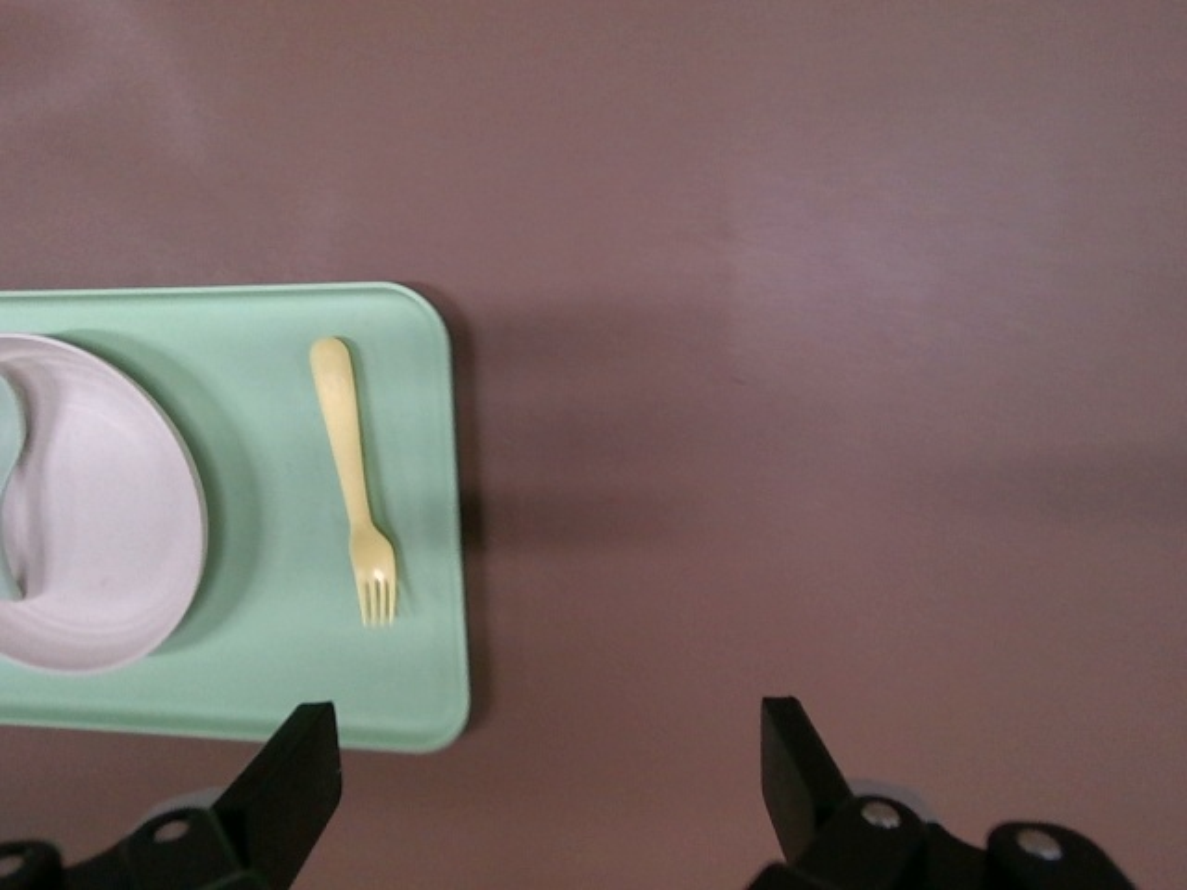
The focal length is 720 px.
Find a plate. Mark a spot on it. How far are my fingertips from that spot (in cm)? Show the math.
Where the fingertips would meet: pixel (550, 709), depth ≈ 16.4 cm
Plate: pixel (93, 538), depth ≈ 42.2 cm
Ahead = object depth - fingertip depth = 42.2 - 16.4 = 25.8 cm
Right of the fingertips ≈ -28.8 cm
Down from the fingertips ≈ -0.6 cm
Straight-line distance = √(ahead² + right² + down²) = √(25.8² + (-28.8)² + (-0.6)²) = 38.7 cm
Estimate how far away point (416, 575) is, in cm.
40.2
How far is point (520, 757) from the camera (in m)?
0.419
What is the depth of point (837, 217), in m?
0.338
